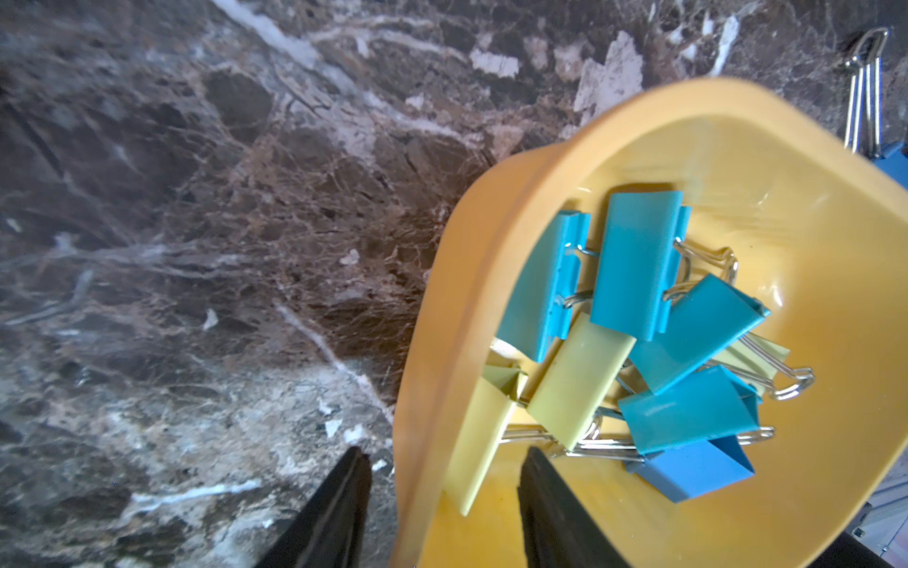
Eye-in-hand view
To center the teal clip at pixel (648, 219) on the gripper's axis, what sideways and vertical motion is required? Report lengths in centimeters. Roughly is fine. 7 cm right, 6 cm up.
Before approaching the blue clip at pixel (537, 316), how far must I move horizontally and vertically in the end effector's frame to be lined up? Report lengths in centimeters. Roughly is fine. 3 cm right, 3 cm up.
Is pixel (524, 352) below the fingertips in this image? No.
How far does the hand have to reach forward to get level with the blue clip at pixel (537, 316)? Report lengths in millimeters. Approx. 33 mm.
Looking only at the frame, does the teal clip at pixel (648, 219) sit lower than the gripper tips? No.
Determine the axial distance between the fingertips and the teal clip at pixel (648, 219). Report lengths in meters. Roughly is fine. Approx. 0.05 m.
